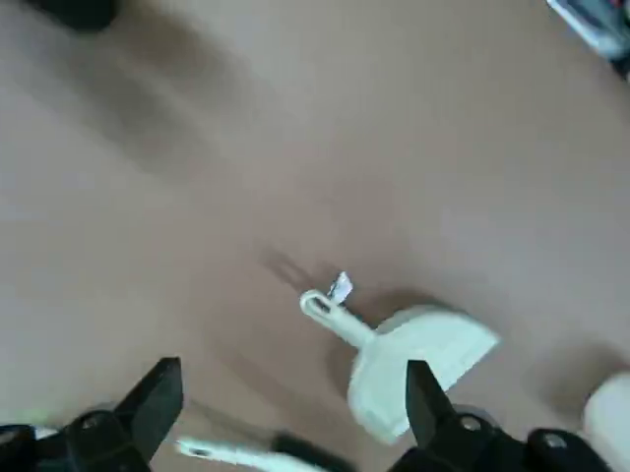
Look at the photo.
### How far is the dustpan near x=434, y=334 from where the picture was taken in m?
0.555 meters

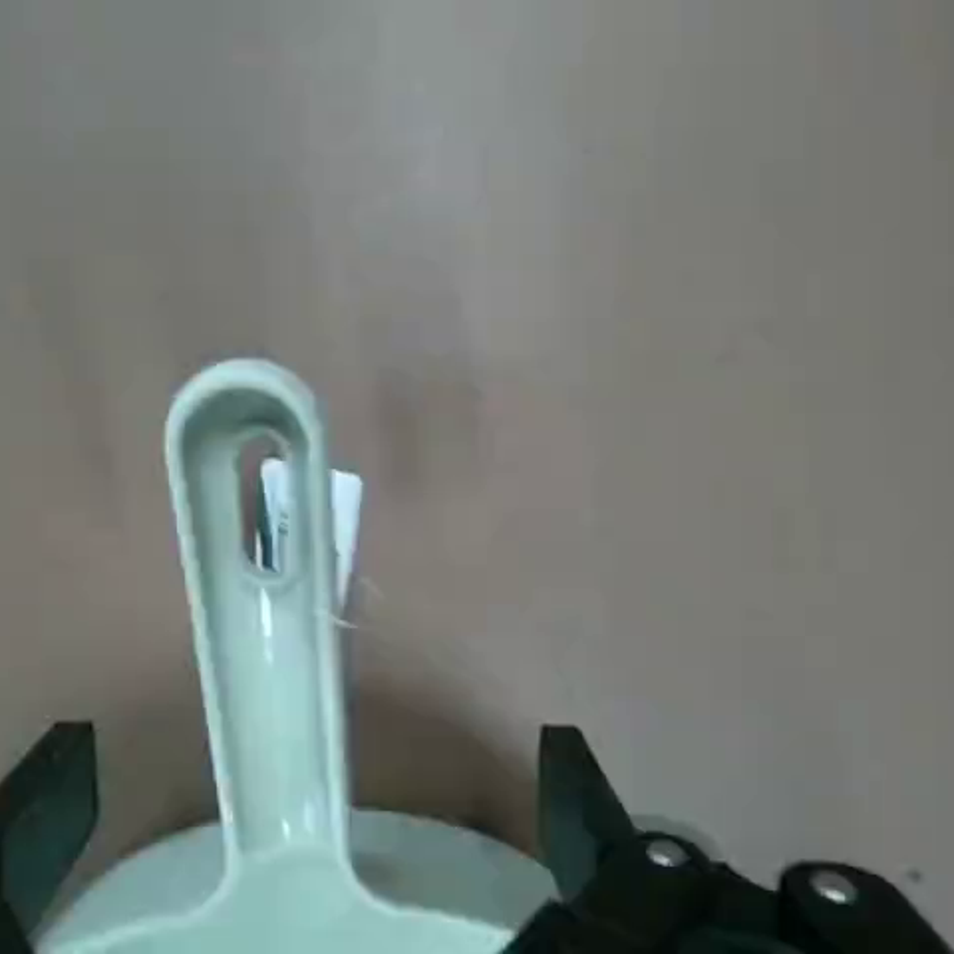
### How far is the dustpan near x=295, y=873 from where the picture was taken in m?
0.184 meters

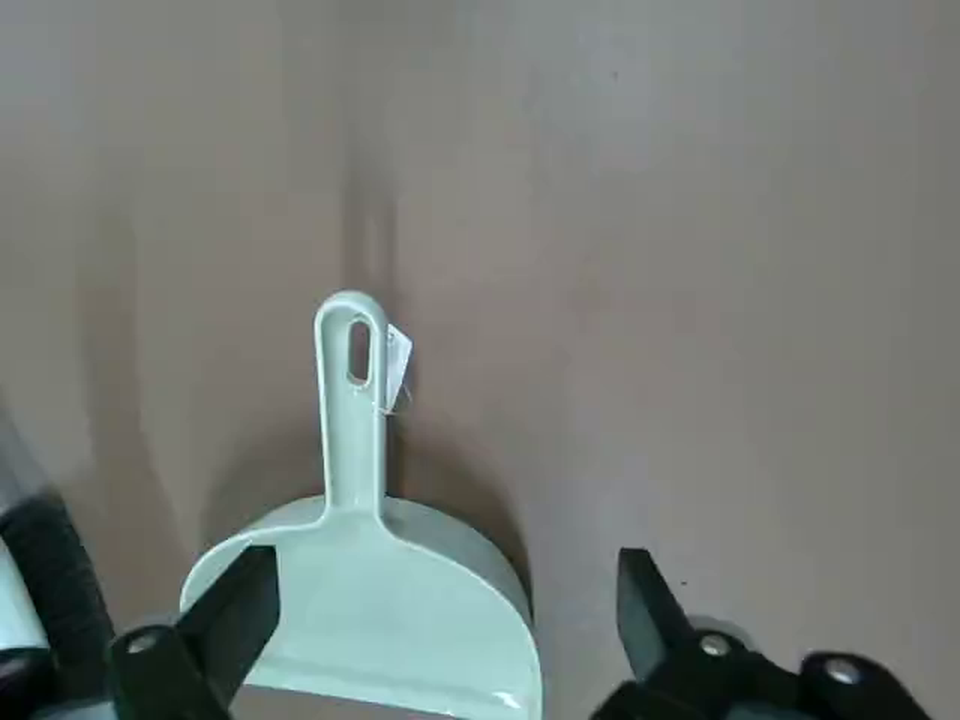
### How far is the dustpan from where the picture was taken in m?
0.379 meters

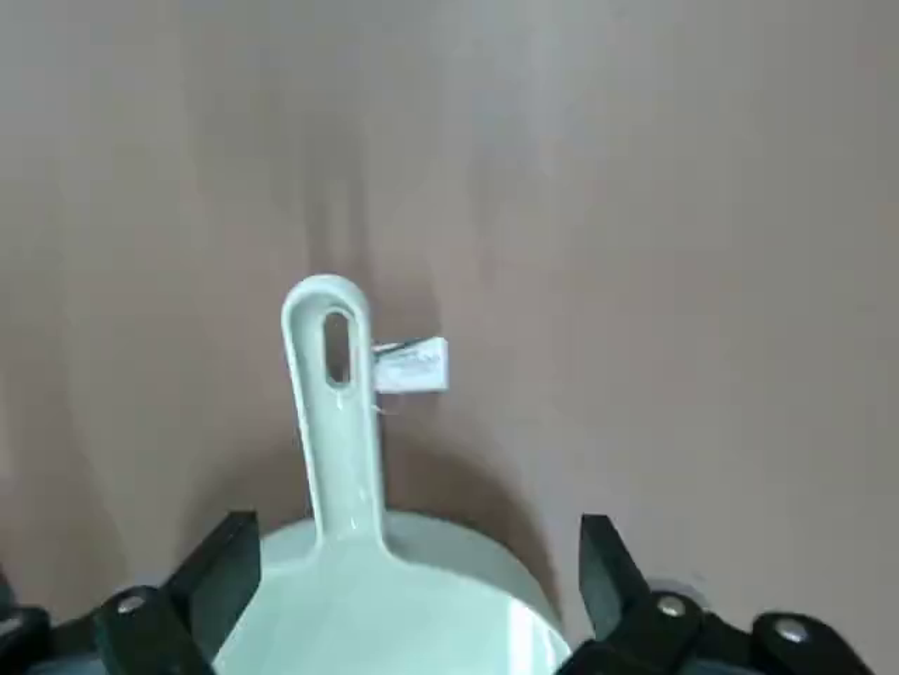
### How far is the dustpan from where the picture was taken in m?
0.292 meters

